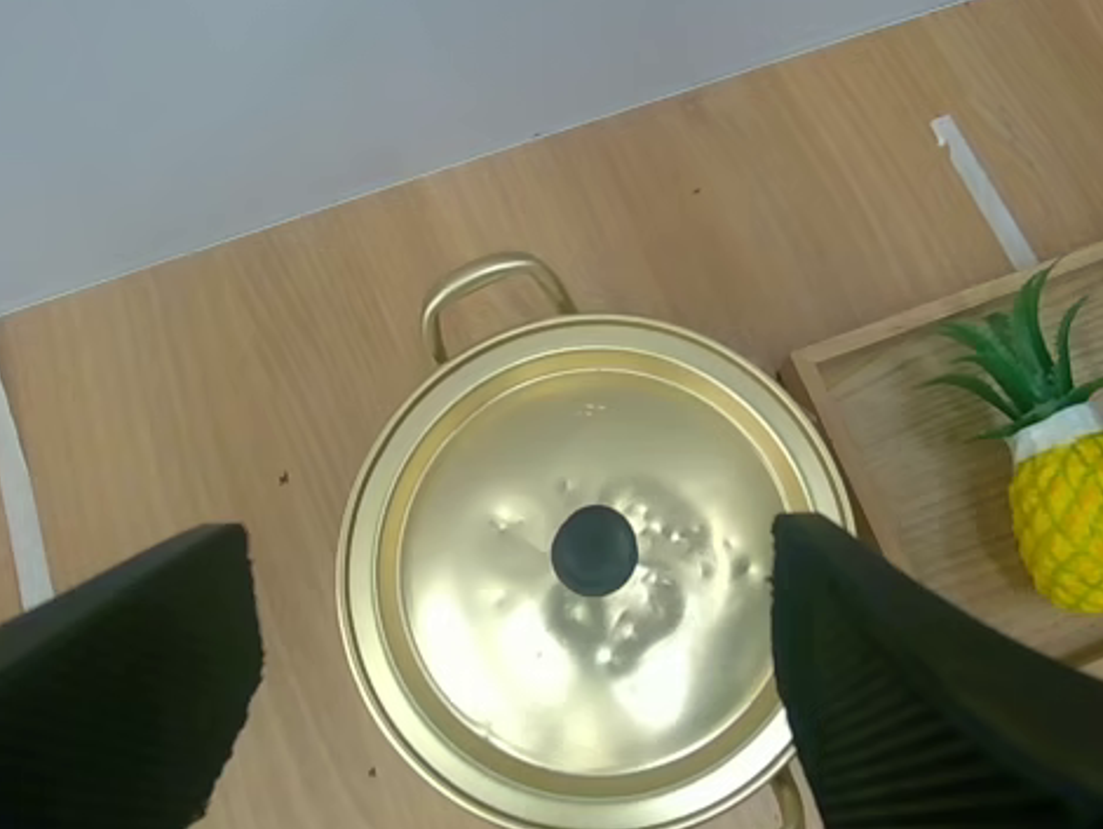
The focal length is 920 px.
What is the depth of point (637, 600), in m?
0.29
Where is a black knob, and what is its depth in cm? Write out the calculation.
Location: (597, 548)
Opposite edges: (593, 506), (593, 597)
Span in pixels = 597 − 506 = 91 px
True span ≈ 3.0 cm
Distance = focal length × true span / span in pixels = 920 × 3.0 / 91 = 30.3 cm
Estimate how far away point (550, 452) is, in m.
0.31
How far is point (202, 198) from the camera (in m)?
0.39
